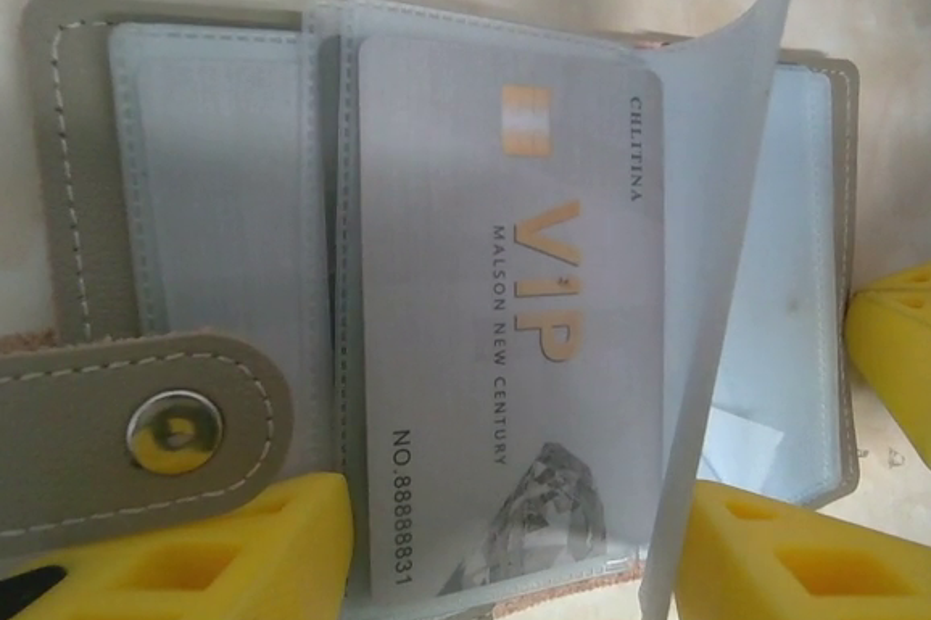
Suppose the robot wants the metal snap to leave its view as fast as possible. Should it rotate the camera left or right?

right

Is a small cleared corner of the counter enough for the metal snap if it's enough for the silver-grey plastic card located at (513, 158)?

yes

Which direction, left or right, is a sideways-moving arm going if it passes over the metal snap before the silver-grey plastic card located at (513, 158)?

right

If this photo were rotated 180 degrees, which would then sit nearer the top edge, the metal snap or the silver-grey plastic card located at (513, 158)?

the metal snap

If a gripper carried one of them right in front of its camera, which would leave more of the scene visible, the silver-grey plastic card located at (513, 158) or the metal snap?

the metal snap

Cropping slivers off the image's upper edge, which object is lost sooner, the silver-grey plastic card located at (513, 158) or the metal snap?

the silver-grey plastic card

